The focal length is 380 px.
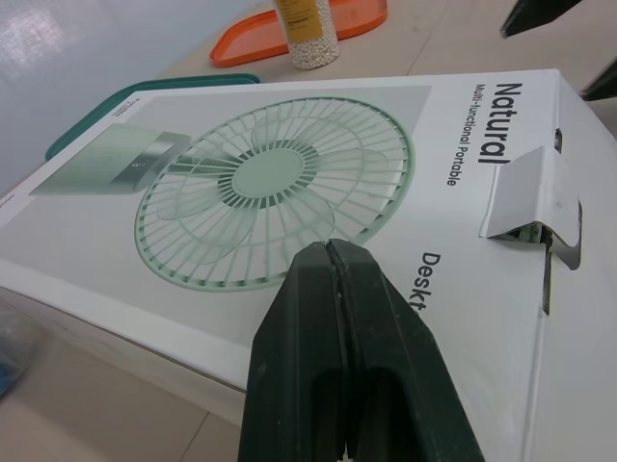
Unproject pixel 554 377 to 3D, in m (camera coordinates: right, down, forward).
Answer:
(0.056, 0.034, 0.085)

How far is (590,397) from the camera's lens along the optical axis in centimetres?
9.2

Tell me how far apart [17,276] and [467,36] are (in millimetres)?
423

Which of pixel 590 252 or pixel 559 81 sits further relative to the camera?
pixel 559 81

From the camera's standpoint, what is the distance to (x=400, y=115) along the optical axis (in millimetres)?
158

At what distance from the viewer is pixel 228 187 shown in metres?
0.154

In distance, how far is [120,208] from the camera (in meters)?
0.164

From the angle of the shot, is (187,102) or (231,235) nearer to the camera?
(231,235)

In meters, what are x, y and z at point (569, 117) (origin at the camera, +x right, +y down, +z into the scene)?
(0.097, -0.042, 0.141)

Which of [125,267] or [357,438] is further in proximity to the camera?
[125,267]

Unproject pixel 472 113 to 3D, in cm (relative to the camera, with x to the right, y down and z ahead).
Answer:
(6.4, -4.6, 14.9)

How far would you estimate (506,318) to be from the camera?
90 mm

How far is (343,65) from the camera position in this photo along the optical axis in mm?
416

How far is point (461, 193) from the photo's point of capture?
0.119 m

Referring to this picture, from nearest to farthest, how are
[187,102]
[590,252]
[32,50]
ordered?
[590,252] < [187,102] < [32,50]

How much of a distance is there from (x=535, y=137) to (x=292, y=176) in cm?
8.8

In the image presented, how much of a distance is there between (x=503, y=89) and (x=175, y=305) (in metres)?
0.151

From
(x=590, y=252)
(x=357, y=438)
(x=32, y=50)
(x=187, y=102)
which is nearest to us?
(x=357, y=438)

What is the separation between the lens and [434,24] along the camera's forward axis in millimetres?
427

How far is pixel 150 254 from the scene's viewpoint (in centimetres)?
13.7

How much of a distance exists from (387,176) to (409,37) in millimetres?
360

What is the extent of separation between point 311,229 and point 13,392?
0.726 feet

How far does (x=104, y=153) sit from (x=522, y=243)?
206mm
